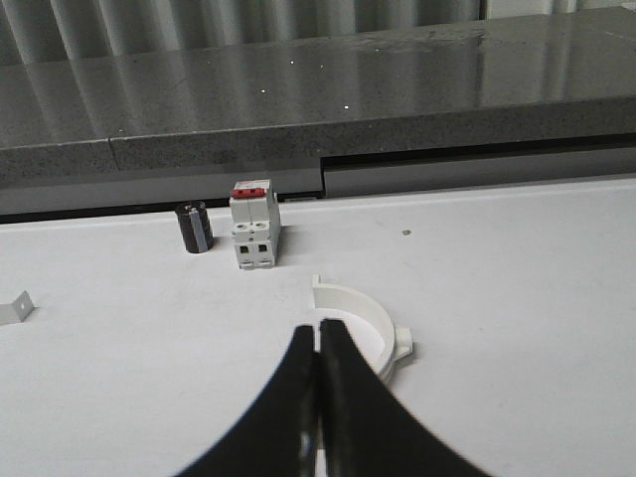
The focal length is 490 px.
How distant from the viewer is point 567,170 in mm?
557

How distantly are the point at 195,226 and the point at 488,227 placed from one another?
28.9 cm

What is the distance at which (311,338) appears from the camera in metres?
0.104

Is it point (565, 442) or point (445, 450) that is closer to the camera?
point (445, 450)

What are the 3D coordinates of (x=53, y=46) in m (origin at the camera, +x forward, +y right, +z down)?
(1.074, -0.569, -0.393)

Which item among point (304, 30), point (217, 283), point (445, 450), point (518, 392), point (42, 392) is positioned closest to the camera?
point (445, 450)

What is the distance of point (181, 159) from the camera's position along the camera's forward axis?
0.543 m

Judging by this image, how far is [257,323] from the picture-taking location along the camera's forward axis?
394 millimetres

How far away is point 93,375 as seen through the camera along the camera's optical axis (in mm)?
362

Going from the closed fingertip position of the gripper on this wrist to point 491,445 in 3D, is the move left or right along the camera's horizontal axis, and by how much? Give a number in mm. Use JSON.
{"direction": "right", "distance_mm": 97}

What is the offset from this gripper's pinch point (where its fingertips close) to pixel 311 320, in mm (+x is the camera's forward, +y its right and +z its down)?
(273, -6, 43)

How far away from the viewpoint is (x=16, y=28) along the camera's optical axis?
1.051 metres

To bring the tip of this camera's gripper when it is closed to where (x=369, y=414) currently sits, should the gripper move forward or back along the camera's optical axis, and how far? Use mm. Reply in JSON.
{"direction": "back", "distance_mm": 41}

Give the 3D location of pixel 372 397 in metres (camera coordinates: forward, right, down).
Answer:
(0.080, 0.009, 0.028)

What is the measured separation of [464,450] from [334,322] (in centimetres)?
21.1

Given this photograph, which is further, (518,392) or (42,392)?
(42,392)

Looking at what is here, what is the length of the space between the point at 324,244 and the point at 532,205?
222mm

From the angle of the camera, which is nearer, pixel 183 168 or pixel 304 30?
pixel 183 168

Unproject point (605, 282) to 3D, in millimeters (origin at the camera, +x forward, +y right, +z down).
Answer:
(393, 232, 44)

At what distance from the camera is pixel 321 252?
47.6 cm

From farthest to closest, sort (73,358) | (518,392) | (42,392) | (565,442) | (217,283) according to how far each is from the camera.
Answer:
(217,283) > (73,358) > (42,392) > (518,392) > (565,442)

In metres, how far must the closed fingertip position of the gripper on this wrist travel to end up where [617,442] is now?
0.243

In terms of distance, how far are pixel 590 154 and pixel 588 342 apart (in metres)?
0.287

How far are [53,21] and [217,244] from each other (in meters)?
0.845

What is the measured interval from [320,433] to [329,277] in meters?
0.340

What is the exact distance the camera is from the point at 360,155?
577 millimetres

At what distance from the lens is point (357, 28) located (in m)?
1.018
